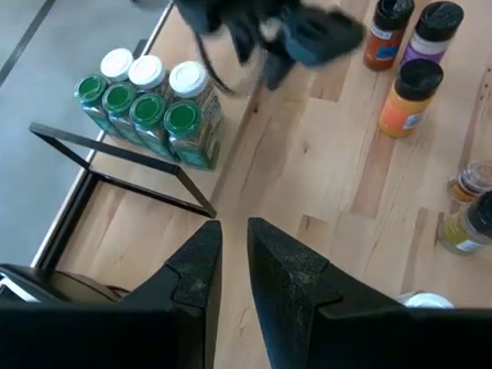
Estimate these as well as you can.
**If a sideways scanning beam hits the orange-labelled jar at pixel column 421, row 75 after the white lid at pixel column 115, row 65, is it travelling toward the right or left?**
right

**To set a cup down right next to the orange-labelled jar at pixel column 421, row 75, which side of the image should it go on, right or left?**
right

